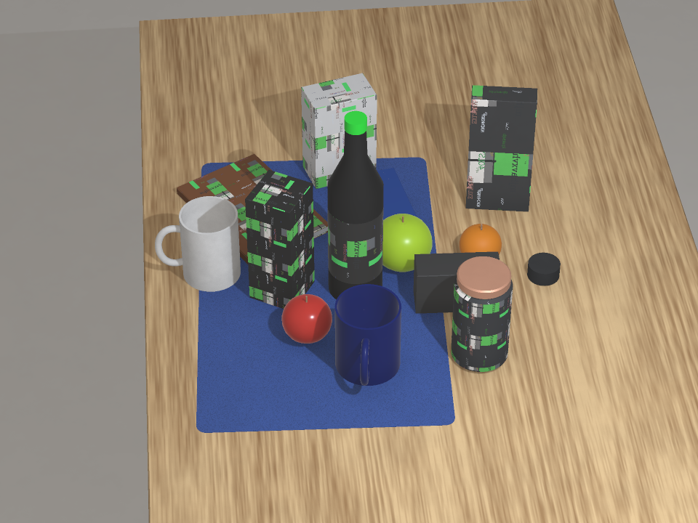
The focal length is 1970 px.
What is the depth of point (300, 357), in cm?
267.6
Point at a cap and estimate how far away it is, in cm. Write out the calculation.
Pixel: (543, 269)
Opposite edges: (528, 268), (559, 270)
Apparent span = √((559 − 528)² + (270 − 268)²) = 31 px
Real span ≈ 4.4 cm
Distance = focal length × real span / apparent span = 1970 × 4.4 / 31 = 279.6 cm
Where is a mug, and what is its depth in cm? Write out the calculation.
Pixel: (368, 334)
Opposite edges: (368, 284), (368, 385)
Apparent span = 385 − 284 = 101 px
Real span ≈ 13.7 cm
Distance = focal length × real span / apparent span = 1970 × 13.7 / 101 = 267.2 cm
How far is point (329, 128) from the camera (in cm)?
287.3
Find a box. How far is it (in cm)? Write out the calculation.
Pixel: (501, 147)
Opposite edges: (469, 146), (533, 150)
Apparent span = √((533 − 469)² + (150 − 146)²) = 64 px
Real span ≈ 9.1 cm
Distance = focal length × real span / apparent span = 1970 × 9.1 / 64 = 280.1 cm
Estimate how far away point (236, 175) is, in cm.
294.5
